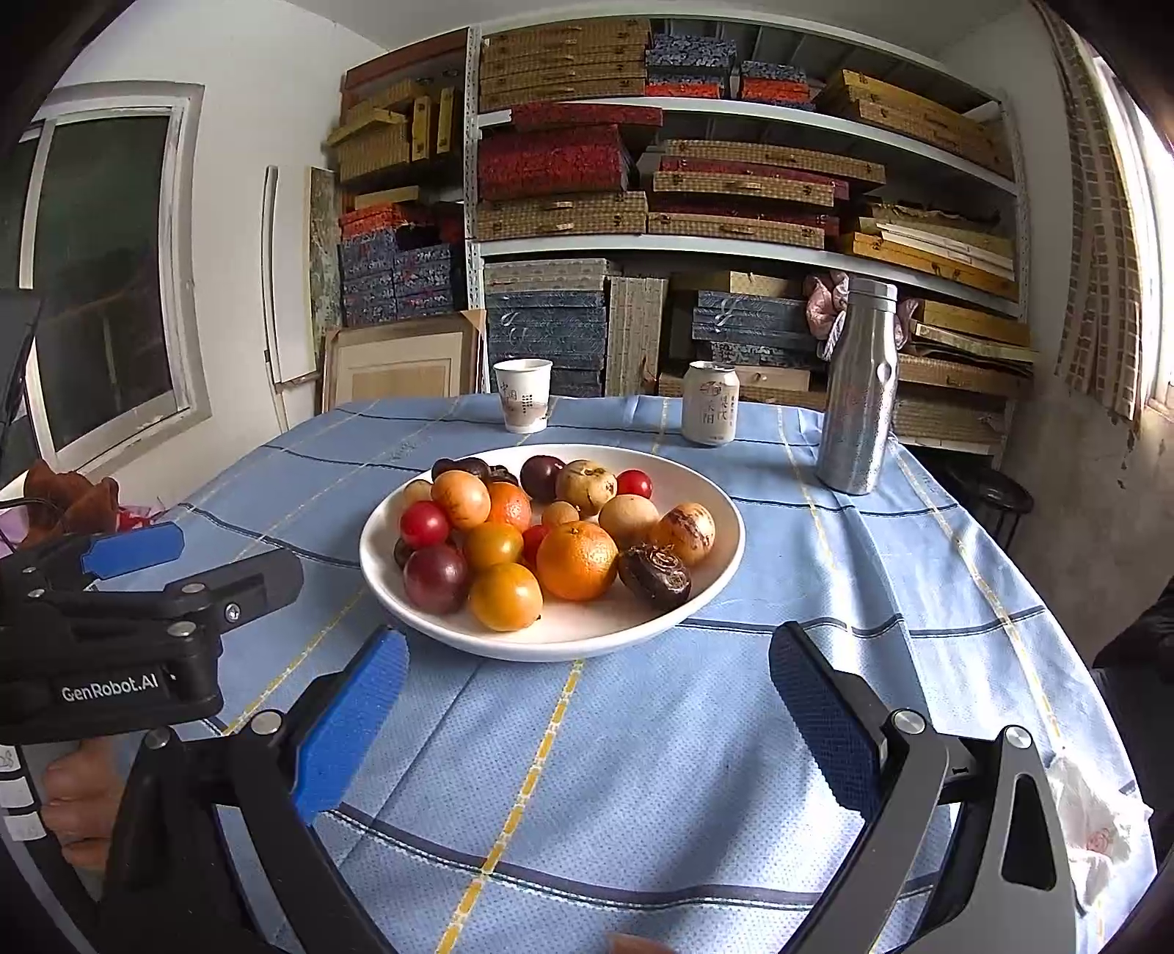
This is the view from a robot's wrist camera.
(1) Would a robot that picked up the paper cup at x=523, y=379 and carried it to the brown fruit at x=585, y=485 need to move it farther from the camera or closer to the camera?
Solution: Closer
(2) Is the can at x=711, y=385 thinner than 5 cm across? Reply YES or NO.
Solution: NO
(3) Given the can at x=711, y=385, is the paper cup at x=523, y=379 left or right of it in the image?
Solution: Left
